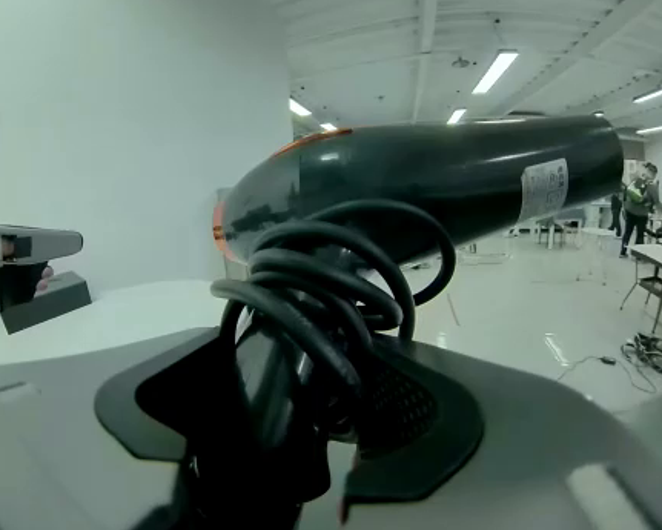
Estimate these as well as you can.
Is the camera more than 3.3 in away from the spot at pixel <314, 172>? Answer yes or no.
Yes
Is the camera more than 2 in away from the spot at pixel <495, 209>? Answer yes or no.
Yes
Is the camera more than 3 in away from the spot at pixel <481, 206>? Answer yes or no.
Yes
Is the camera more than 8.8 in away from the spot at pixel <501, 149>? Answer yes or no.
No
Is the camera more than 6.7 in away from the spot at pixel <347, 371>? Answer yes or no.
No
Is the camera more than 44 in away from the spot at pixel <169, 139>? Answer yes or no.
No
